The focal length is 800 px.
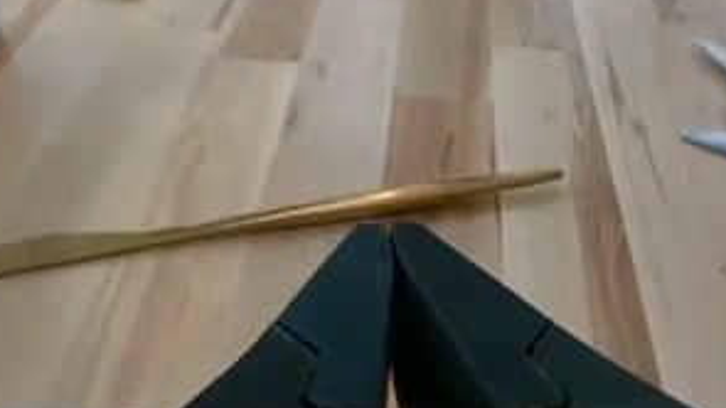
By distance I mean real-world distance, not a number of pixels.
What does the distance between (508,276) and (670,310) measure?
5.2 cm

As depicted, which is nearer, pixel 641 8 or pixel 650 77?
pixel 650 77

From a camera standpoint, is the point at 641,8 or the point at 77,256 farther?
the point at 641,8

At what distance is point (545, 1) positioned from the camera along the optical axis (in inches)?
16.54

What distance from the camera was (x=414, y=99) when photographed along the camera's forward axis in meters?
0.35

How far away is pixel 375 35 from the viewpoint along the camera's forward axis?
0.39m

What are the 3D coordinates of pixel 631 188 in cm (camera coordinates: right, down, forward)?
(10.1, -0.7, 30.9)

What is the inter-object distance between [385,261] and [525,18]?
1.113ft

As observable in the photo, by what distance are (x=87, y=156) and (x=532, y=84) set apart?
195 millimetres

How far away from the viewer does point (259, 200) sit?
294 millimetres

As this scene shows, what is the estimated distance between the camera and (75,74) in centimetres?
35.0

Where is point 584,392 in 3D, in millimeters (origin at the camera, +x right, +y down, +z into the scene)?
(17, 15, 65)

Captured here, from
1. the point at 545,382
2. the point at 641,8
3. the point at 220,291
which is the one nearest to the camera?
the point at 545,382

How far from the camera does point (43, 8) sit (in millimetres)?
393

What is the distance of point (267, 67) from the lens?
0.36 meters

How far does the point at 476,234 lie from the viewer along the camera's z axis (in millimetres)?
286

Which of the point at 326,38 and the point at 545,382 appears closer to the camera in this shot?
the point at 545,382

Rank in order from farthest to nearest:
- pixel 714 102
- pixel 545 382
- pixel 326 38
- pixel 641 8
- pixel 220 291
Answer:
pixel 641 8 > pixel 326 38 > pixel 714 102 > pixel 220 291 > pixel 545 382

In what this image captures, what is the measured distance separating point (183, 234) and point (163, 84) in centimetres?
9.9

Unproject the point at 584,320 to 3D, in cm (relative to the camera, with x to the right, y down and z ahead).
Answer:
(6.9, 3.6, 26.0)

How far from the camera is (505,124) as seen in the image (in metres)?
0.34

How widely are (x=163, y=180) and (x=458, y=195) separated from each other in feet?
0.36

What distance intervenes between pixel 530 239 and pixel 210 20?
0.20 m
